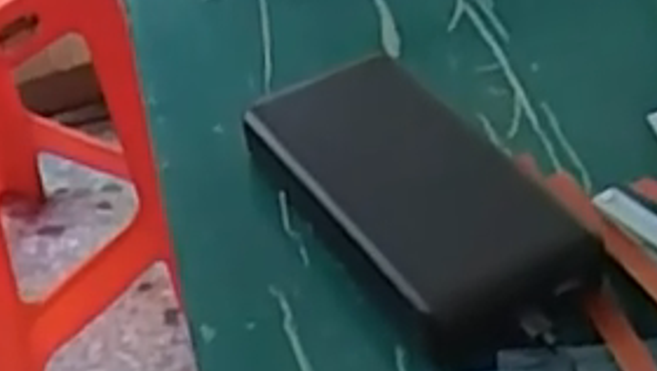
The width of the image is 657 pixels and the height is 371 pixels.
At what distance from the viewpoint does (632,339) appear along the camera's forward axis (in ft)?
1.460

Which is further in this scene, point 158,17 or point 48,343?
point 48,343

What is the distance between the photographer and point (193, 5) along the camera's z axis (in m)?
0.667

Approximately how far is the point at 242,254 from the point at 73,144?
49.98 inches

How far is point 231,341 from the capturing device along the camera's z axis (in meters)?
0.470

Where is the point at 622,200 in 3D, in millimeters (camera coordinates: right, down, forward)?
(106, 5, 476)

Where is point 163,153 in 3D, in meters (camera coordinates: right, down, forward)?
(-0.072, -0.014, 0.569)

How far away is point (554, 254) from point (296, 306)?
0.313ft

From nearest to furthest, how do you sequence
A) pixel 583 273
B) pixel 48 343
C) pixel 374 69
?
pixel 583 273 → pixel 374 69 → pixel 48 343

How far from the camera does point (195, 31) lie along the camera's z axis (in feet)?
2.128

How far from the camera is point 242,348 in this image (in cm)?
46.7

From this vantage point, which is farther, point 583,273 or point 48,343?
point 48,343

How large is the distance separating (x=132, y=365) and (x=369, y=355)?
1122mm

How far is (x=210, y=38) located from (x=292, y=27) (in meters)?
0.081

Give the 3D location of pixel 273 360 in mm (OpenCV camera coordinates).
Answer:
(-19, 61, 464)

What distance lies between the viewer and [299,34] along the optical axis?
0.707 metres

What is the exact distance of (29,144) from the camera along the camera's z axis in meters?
1.779

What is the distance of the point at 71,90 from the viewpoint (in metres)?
1.900

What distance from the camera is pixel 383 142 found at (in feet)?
1.748

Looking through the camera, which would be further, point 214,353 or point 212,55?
point 212,55

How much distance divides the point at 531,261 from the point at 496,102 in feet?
0.522

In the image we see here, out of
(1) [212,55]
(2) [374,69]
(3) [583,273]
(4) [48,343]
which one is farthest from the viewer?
(4) [48,343]

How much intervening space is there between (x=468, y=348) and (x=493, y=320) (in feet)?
0.042
